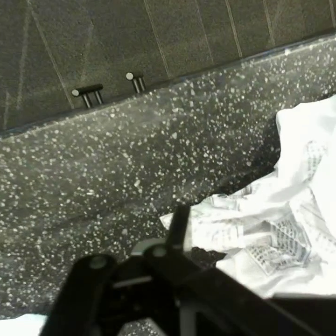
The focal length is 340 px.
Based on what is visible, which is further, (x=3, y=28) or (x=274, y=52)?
(x=3, y=28)

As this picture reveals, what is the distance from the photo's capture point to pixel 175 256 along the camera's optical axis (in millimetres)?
108

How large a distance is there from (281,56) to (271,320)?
19.2 cm

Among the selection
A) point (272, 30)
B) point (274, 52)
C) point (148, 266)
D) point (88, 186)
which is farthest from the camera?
point (272, 30)

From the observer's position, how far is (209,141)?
24.0cm

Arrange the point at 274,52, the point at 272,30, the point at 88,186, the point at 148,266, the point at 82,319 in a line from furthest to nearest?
the point at 272,30 → the point at 88,186 → the point at 274,52 → the point at 148,266 → the point at 82,319

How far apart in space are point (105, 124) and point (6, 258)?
12.5 centimetres

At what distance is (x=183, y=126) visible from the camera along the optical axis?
23.8cm

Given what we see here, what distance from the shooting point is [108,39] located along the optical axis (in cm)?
105.0

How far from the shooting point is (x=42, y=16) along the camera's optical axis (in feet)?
3.431

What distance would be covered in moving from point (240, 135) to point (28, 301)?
20.6cm

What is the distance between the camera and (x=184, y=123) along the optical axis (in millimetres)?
238

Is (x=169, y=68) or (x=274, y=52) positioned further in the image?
(x=169, y=68)

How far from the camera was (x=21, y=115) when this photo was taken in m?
1.121

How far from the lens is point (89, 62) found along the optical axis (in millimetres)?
1071

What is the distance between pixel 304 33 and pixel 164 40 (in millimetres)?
426

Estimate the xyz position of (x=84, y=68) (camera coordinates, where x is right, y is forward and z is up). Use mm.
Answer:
(-244, 1076, 297)

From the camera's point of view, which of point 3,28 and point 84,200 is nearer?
point 84,200

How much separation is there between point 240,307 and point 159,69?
1040mm

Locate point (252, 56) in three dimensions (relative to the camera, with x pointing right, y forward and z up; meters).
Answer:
(0.058, 0.230, 0.077)

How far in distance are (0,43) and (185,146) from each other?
40.20 inches

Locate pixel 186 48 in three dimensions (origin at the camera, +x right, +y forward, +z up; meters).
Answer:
(0.057, 1.041, 0.361)

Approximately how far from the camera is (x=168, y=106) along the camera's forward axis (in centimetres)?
23.5
